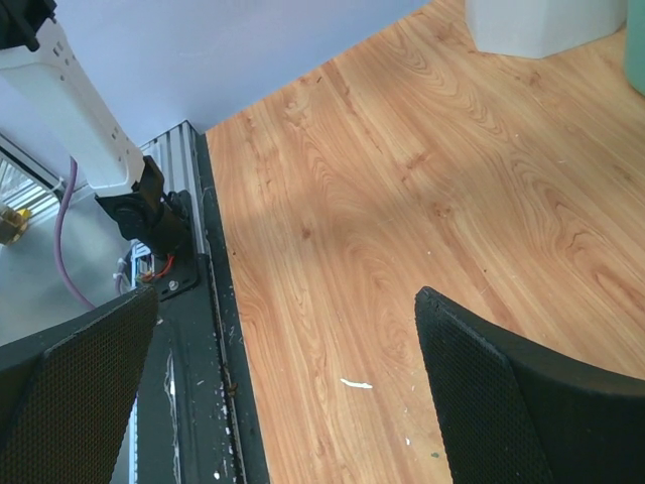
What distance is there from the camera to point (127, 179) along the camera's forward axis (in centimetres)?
50.7

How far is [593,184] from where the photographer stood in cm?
45.3

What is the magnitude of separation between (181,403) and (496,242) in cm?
39.0

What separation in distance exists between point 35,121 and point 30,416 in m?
0.862

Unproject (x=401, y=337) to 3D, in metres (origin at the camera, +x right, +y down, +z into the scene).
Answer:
(0.079, 0.096, 0.440)

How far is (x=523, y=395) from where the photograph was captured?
7.8cm

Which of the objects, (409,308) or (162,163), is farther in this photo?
(162,163)

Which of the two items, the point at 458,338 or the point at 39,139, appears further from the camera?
the point at 39,139

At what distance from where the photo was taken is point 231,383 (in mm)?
491

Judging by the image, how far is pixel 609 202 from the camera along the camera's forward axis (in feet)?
1.431

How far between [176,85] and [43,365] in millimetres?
805

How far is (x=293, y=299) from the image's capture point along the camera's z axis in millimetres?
515

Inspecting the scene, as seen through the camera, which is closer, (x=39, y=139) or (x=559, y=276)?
(x=559, y=276)

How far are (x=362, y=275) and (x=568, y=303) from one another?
0.203 metres

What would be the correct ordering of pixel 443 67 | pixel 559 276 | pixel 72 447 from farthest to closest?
pixel 443 67 > pixel 559 276 > pixel 72 447

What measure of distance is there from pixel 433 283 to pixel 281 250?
0.202m

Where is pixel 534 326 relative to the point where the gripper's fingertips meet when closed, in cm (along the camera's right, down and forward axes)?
(20.4, 5.7, 25.0)

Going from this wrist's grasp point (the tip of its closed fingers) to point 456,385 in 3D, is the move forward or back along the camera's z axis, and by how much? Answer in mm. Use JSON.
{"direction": "back", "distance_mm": 37}

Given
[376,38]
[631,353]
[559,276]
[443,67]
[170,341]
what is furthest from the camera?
[376,38]

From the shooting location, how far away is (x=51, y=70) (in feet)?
1.283

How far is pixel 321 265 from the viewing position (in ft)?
1.731

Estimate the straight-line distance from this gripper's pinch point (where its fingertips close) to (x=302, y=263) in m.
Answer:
0.391

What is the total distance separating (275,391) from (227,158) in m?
0.416

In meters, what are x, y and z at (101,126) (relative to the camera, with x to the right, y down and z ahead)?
(-0.241, -0.125, 0.457)

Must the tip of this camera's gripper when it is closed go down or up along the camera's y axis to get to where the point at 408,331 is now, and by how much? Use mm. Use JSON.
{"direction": "down", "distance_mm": 71}

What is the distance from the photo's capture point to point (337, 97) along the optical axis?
700 millimetres

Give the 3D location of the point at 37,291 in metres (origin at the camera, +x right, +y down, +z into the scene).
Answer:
(-0.493, 0.086, 0.723)
